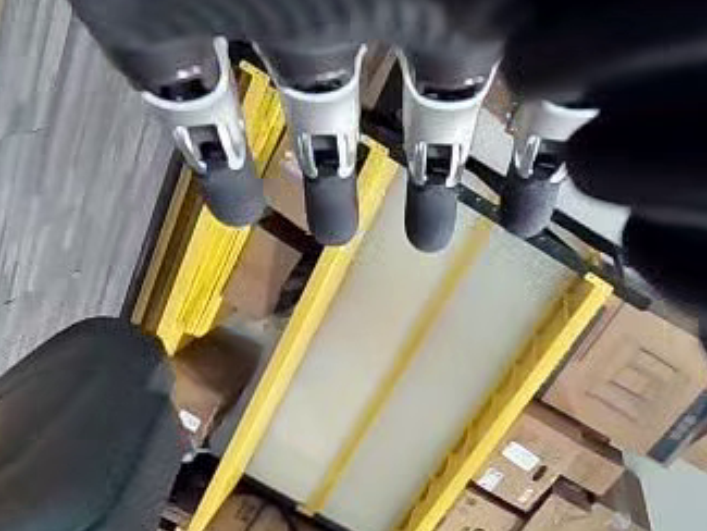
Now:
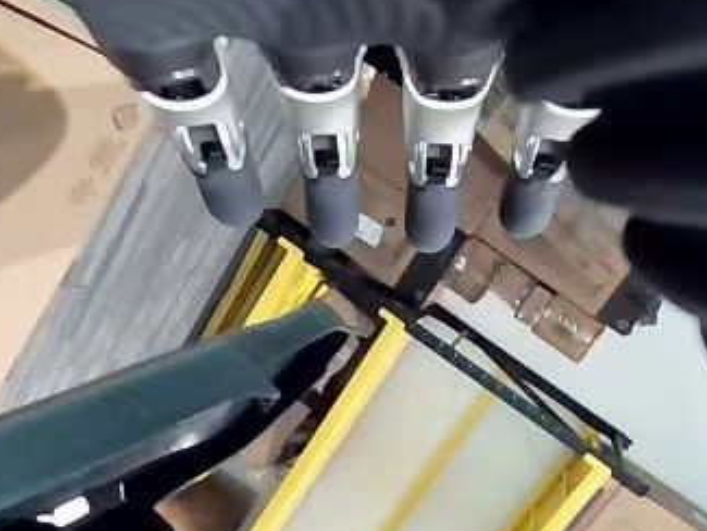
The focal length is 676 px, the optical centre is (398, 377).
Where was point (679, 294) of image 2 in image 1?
on the gripper
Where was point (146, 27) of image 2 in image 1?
on the gripper
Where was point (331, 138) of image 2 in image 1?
on the gripper
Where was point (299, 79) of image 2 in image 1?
on the gripper
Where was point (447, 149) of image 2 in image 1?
on the gripper
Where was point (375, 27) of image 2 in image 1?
on the gripper
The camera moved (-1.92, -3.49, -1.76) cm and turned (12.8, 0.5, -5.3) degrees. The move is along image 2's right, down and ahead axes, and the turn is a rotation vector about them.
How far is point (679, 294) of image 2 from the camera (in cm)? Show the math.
In image 1: it moves with the camera, so can't triangulate
Depth by eye ≈ 8.3 cm
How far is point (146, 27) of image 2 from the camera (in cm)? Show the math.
In image 1: it moves with the camera, so can't triangulate
Depth by eye ≈ 8.5 cm
